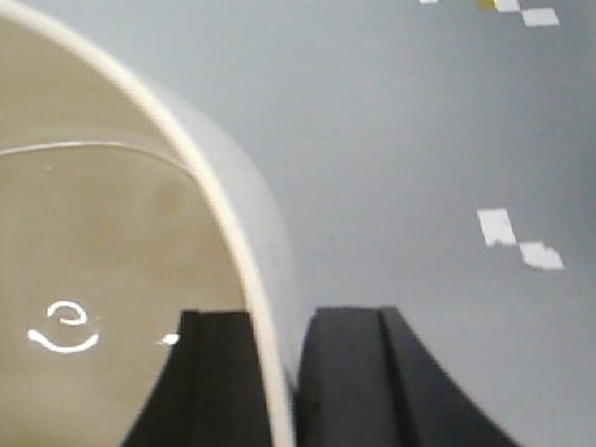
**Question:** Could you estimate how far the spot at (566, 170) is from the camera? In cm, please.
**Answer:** About 137.0 cm.

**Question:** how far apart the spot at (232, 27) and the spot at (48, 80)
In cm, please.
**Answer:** 146.6 cm or so.

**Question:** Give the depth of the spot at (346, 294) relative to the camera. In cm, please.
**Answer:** It's 126.7 cm away.

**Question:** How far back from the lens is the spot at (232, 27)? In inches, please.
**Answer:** I'd say 61.6 in.

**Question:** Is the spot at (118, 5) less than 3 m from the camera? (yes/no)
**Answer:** yes

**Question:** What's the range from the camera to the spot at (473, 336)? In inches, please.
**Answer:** Approximately 47.4 in.

